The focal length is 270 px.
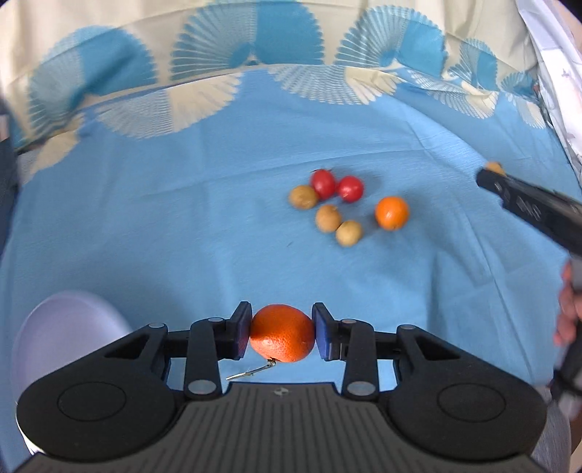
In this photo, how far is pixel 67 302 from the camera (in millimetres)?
213

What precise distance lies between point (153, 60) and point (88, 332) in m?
0.411

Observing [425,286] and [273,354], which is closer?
[273,354]

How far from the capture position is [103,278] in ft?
0.819

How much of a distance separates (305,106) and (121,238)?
31.9 cm

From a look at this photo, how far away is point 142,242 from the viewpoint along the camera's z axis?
0.895 feet

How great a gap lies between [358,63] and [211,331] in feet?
1.780

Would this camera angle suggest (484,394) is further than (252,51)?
No

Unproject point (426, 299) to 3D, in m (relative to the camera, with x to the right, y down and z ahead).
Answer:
(0.147, 0.057, 0.247)

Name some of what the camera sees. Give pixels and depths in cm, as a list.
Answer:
- orange mandarin (282, 333): 12.1 cm
- blue cloth (182, 218): 28.8 cm
- white plate (62, 338): 20.4 cm

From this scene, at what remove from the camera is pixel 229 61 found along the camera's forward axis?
38.2 cm

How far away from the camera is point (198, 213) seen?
292 millimetres

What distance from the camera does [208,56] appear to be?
0.364 metres

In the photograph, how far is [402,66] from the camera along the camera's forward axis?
0.430m

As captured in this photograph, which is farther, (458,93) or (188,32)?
(458,93)

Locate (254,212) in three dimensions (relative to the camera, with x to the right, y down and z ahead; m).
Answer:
(-0.033, -0.034, 0.295)

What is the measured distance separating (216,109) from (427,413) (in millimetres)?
425

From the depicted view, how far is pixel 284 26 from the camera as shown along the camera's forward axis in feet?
1.165
